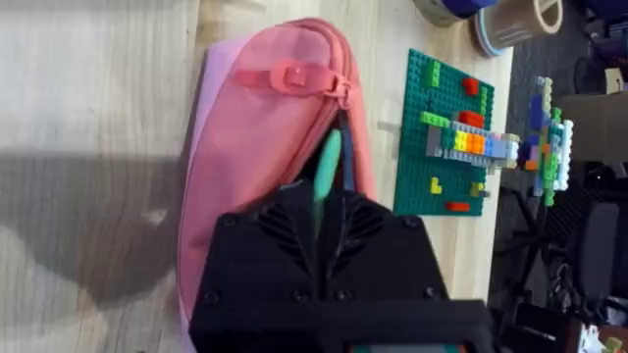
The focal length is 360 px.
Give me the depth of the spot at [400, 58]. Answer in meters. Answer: 0.341m
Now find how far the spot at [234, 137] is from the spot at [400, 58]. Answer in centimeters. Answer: 21.4cm
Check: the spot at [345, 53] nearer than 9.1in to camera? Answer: yes
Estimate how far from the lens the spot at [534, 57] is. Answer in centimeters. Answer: 245.9cm
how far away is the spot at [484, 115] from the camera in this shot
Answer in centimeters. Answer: 42.6cm
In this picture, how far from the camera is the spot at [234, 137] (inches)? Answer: 7.5in
